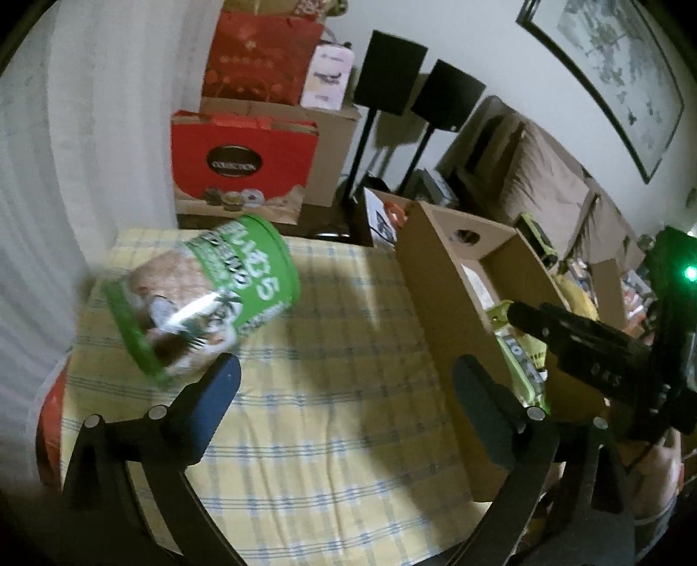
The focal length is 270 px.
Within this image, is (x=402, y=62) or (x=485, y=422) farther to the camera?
(x=402, y=62)

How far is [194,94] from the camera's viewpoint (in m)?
0.398

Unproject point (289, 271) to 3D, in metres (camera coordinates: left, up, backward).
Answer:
(0.045, 0.007, -0.212)

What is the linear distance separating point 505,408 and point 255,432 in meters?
0.198

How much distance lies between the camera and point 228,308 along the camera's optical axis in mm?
178

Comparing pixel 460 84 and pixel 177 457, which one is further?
pixel 460 84

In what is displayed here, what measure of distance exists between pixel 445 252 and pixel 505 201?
72.2cm

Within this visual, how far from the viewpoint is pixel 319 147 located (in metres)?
0.569

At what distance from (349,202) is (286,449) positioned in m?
0.853

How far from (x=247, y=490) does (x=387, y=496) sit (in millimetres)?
122

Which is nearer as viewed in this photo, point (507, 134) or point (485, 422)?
point (485, 422)

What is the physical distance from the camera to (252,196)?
0.550 m

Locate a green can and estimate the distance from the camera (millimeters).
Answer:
(205, 296), 165 millimeters

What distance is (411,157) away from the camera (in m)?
1.017

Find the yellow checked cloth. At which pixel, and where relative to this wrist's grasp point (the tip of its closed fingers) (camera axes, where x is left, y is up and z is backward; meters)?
(331, 392), offset (0.013, -0.070, -0.108)

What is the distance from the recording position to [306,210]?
26.91 inches

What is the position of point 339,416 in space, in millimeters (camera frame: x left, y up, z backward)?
(6, -124, -225)

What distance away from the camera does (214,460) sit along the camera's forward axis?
0.165 m

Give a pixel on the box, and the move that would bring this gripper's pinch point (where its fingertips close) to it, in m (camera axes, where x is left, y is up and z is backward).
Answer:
[440,296], offset (-0.106, 0.017, -0.160)

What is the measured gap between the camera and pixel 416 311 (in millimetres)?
334
